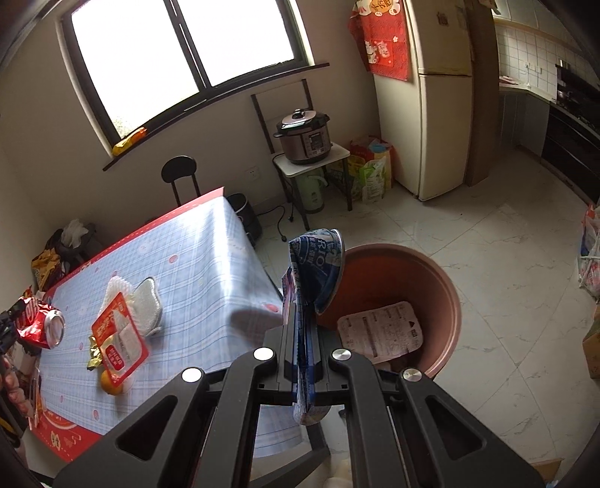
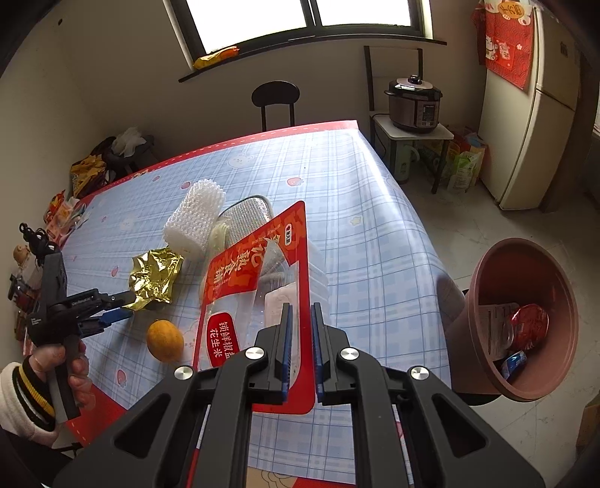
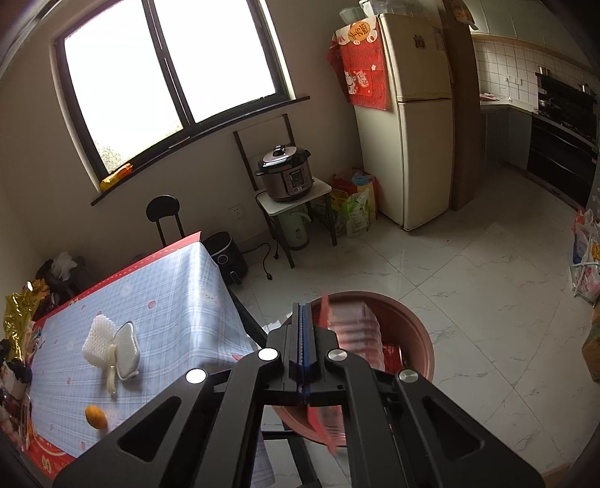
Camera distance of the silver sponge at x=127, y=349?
34.1 centimeters

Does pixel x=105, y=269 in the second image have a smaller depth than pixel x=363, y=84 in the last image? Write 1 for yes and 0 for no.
1

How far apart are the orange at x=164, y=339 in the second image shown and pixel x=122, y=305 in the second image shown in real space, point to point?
10.3 centimeters

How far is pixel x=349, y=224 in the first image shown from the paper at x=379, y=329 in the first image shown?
108.0 centimeters

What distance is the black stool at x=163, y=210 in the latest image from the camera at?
100.6 centimeters

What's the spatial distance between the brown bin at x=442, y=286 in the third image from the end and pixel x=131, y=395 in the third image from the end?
57.6 centimeters

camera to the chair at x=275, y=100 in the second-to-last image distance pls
85.8 centimeters

